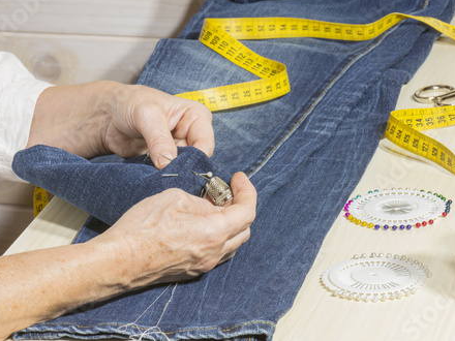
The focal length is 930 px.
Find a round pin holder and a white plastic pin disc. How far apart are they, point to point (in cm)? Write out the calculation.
Round pin holder: at (396, 209), depth ~ 72.4 cm
White plastic pin disc: at (375, 278), depth ~ 64.8 cm
Difference in the image plane ~ 5.3 cm
Depth difference = 72.4 - 64.8 = 7.6 cm
Straight-line distance = sqrt(difference in the image plane**2 + depth difference**2) = sqrt(5.3**2 + 7.6**2) = 9.3 cm
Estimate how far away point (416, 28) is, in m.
0.986
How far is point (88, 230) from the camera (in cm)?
74.2
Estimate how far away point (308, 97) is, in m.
0.887
